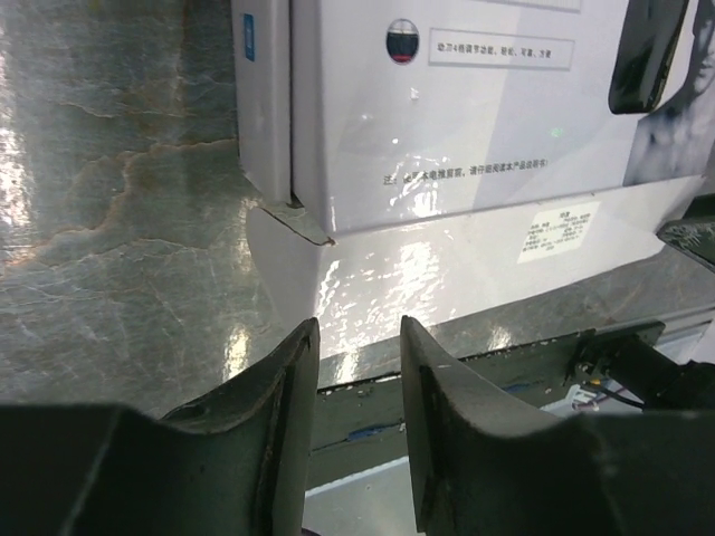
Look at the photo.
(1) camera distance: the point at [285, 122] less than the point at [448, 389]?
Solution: nope
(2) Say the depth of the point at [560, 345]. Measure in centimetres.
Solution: roughly 49.7 cm
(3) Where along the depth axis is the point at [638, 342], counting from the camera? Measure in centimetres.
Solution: roughly 55.5 cm
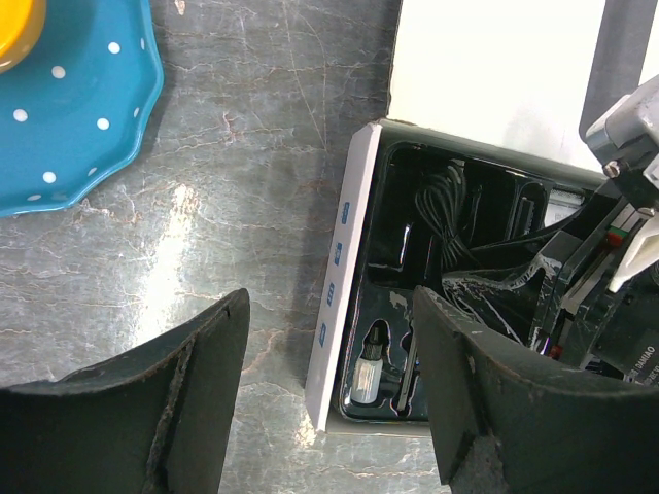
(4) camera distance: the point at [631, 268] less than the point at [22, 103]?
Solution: yep
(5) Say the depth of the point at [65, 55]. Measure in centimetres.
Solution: roughly 25.1 cm
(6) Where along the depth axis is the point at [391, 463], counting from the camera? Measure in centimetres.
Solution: roughly 35.2 cm
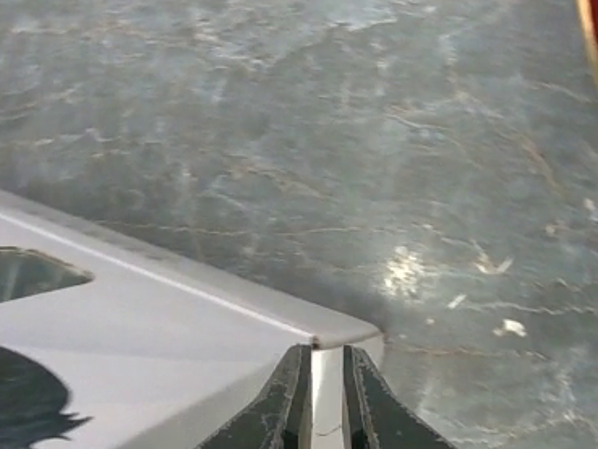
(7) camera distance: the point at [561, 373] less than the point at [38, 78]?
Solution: yep
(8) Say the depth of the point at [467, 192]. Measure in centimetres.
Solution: roughly 23.9 cm
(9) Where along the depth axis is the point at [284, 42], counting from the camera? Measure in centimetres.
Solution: roughly 28.0 cm
